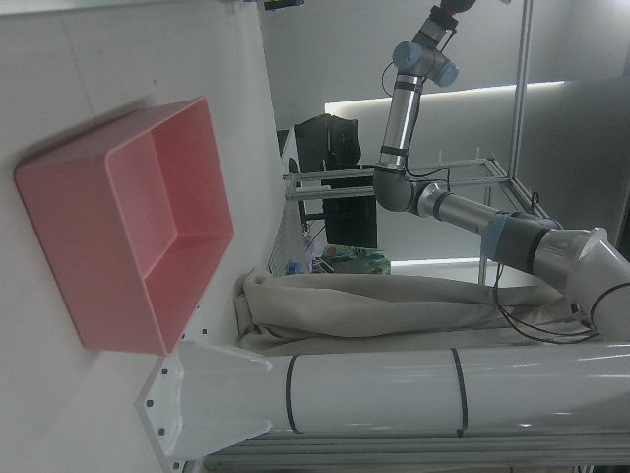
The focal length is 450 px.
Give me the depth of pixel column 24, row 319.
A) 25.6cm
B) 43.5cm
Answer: B
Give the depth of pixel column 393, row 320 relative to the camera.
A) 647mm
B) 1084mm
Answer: B
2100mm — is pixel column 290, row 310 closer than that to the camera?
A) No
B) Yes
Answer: B
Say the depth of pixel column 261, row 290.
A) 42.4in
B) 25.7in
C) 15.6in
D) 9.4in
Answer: A
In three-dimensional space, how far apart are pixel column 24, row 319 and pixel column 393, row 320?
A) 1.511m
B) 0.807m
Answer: B
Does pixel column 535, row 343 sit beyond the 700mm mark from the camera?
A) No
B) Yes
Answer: B
